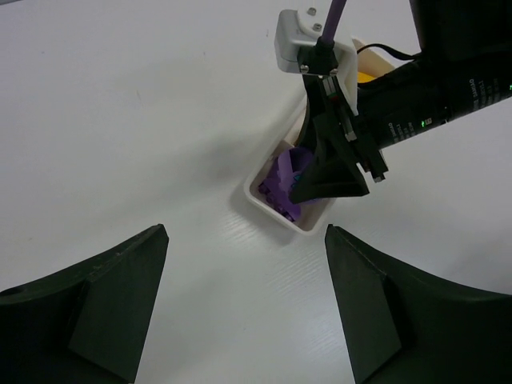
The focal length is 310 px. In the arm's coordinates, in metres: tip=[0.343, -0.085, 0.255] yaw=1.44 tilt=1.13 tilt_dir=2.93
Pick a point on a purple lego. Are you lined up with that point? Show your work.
Purple lego: at (286, 168)
Spot straight below the gripper: (220, 256)
Offset right in the picture ≈ 0.060 m
Offset up in the picture ≈ 0.083 m
Picture right, in the arm's axes = (cos(yaw), sin(yaw)) = (cos(1.44), sin(1.44)) = (0.130, 0.991)
Picture up, in the arm's axes = (-sin(yaw), cos(yaw)) = (-0.991, 0.130)
Move = offset right × picture right + offset up × picture up = 0.060 × (0.130, 0.991) + 0.083 × (-0.991, 0.130) = (-0.074, 0.070) m
Target = tip + move = (0.343, -0.085) + (-0.074, 0.070) = (0.269, -0.015) m
Distance to move = √((-0.074)² + 0.070²) = 0.102 m
Lined up (within 0.02 m)? 0.102 ≥ 0.02, so no
